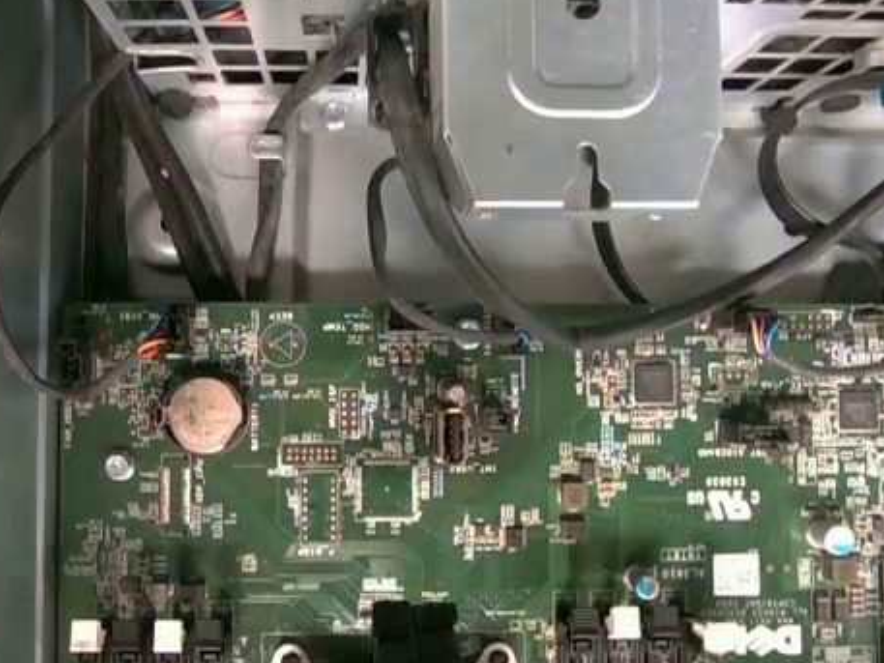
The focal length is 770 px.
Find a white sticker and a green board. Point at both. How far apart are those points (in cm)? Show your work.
White sticker: pixel (737, 571), depth ≈ 21.0 cm
Green board: pixel (329, 513), depth ≈ 20.8 cm
Offset in the image plane ≈ 11.3 cm
Depth offset = 21.0 - 20.8 = 0.2 cm
Straight-line distance = sqrt(offset in the image plane^2 + depth offset^2) = sqrt(11.3^2 + 0.2^2) = 11.3 cm
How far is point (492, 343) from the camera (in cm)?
21.1
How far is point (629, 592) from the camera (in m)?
0.20
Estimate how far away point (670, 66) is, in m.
0.13
